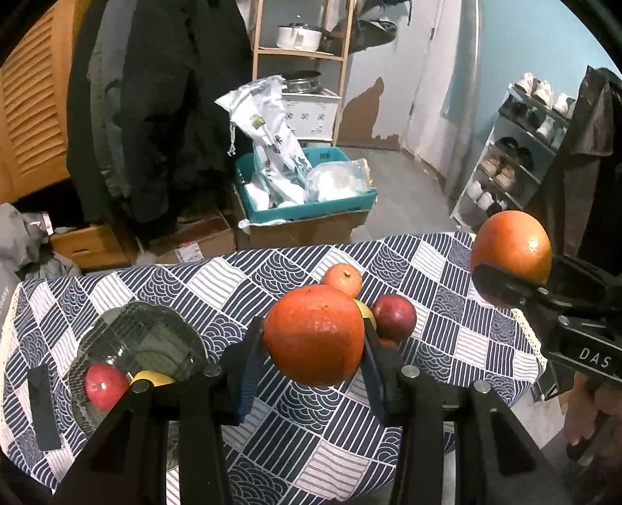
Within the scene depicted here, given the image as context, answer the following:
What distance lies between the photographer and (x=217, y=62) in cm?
43.4

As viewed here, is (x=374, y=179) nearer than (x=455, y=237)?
No

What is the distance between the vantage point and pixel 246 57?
21.98 inches

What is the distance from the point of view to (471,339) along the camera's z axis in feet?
1.24

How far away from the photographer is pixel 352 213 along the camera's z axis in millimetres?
671

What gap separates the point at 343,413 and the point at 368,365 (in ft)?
0.84

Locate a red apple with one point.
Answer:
[106,387]

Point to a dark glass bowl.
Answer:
[148,338]

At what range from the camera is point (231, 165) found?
62.4cm

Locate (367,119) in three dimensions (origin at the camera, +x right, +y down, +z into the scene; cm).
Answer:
(41.3, -97.4, 161.5)

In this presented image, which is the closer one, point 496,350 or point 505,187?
point 496,350

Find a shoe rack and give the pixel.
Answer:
(515,159)

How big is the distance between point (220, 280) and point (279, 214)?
24.7 centimetres

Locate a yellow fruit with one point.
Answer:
[364,310]

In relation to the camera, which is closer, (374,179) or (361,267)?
(361,267)

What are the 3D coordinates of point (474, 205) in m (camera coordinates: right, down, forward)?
(0.898, -0.265, 1.144)

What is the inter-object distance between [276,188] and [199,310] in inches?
14.91

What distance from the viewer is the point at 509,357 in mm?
341

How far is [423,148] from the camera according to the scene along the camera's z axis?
1.69 meters

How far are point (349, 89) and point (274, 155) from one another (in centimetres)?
124.7

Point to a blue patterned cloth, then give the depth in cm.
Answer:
[213,285], 36.7 cm

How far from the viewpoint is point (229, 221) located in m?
0.79
